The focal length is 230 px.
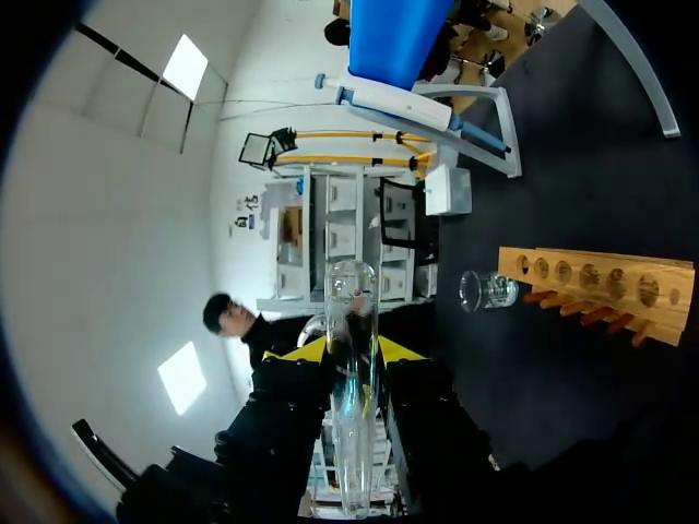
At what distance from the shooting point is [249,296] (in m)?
2.353

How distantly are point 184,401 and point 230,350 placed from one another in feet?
3.427

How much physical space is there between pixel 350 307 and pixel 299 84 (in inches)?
111.92

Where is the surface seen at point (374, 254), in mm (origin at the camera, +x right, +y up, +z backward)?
(188, 7, -2164)

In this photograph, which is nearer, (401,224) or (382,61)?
(382,61)

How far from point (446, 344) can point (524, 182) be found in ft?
1.504

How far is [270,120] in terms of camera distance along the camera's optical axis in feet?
6.900

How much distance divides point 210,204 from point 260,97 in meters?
1.383

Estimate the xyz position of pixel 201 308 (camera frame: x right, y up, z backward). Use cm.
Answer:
(-168.6, -58.4, -209.9)

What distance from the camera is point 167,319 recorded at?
60.24 inches

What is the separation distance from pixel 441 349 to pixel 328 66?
2.929 metres

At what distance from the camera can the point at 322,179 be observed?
7.137ft

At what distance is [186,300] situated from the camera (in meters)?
1.841

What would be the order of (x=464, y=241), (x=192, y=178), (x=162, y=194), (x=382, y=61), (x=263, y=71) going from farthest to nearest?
1. (x=263, y=71)
2. (x=192, y=178)
3. (x=162, y=194)
4. (x=464, y=241)
5. (x=382, y=61)

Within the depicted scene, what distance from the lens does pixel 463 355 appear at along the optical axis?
0.455m

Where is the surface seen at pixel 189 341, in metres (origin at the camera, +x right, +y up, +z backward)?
(-1.697, -0.883, -1.812)

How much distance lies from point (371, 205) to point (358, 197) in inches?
15.08

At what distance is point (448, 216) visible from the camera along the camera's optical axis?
0.577 metres

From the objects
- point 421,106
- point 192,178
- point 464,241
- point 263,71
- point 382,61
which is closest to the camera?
point 382,61

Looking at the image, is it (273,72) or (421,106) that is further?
(273,72)

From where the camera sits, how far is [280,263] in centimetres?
187.2

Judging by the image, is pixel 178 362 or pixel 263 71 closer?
pixel 178 362

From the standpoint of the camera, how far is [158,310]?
142.4 centimetres
